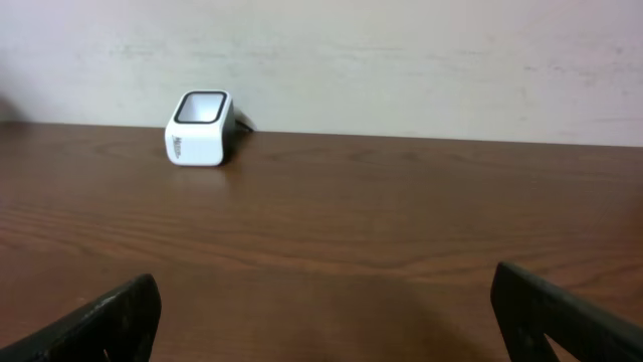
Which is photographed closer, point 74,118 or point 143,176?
point 143,176

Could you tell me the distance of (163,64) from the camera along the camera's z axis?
580 mm

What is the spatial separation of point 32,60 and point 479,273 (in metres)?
0.812

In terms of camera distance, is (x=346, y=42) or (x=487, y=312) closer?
(x=487, y=312)

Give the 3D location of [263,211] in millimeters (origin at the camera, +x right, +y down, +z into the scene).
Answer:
(-69, 40, 408)

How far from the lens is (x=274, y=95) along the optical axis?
1.922 feet

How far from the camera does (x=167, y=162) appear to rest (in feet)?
1.703

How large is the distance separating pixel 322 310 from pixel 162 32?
1.726 ft

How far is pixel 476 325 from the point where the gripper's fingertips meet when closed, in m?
0.237

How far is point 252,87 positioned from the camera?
0.584 metres

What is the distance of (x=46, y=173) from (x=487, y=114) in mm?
718

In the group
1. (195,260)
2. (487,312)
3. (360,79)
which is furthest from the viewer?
(360,79)

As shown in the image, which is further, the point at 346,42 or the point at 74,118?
the point at 74,118

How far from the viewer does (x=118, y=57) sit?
58.2 centimetres

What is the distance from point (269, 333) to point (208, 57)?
475 mm

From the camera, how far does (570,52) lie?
1.635ft

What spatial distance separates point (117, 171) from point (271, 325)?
37.3 cm

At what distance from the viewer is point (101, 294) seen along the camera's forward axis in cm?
29.9

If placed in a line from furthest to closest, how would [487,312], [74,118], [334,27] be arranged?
[74,118], [334,27], [487,312]

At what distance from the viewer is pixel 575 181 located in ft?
1.531

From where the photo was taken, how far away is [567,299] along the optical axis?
6.9 centimetres

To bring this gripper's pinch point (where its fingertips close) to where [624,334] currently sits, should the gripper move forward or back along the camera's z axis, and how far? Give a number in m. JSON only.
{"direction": "back", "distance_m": 0.038}

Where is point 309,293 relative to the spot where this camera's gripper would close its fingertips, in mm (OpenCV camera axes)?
(-8, 70, 206)

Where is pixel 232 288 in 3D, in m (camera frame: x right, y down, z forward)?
(-0.081, 0.102, 0.306)

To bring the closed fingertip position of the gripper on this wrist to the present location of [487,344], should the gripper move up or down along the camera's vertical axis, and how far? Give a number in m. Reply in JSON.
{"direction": "down", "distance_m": 0.096}

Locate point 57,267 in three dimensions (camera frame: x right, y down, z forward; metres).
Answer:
(-0.265, 0.090, 0.327)

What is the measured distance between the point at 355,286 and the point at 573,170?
415mm
